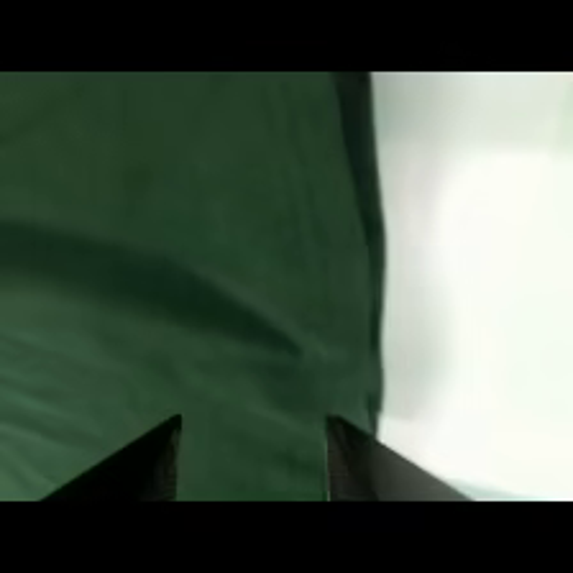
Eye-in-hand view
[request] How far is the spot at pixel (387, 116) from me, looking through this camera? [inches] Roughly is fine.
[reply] The camera is 6 in from the spot at pixel (387, 116).
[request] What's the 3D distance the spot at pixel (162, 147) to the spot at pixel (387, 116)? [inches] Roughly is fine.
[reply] ~3 in
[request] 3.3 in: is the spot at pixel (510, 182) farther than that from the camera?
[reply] Yes
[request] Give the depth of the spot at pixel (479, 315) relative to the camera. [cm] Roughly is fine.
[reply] About 18 cm from the camera.
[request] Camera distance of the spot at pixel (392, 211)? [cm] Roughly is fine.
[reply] Around 17 cm.
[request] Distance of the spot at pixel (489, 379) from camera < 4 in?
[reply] No
